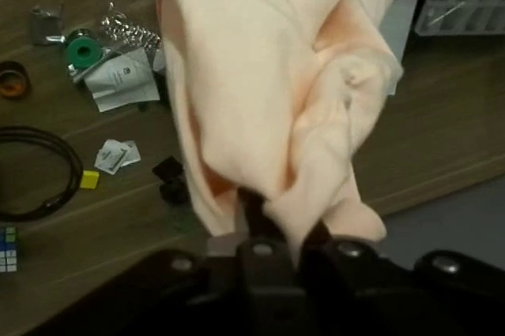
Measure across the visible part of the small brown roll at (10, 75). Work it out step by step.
Real size ≈ 6.3 cm
Endpoints: (6, 60), (17, 99)
Apparent size = √((17 − 6)² + (99 − 60)²) = 41 px
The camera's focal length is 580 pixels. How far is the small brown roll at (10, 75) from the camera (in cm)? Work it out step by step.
Depth = focal length × real size ÷ apparent size = 580 × 6.3 ÷ 41 = 89.1 cm
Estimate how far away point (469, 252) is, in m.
1.30
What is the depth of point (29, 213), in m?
1.04
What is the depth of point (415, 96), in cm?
106.2
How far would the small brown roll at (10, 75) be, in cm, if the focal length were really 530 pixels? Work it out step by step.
Depth = focal length × real size ÷ apparent size = 530 × 6.3 ÷ 41 = 81.4 cm
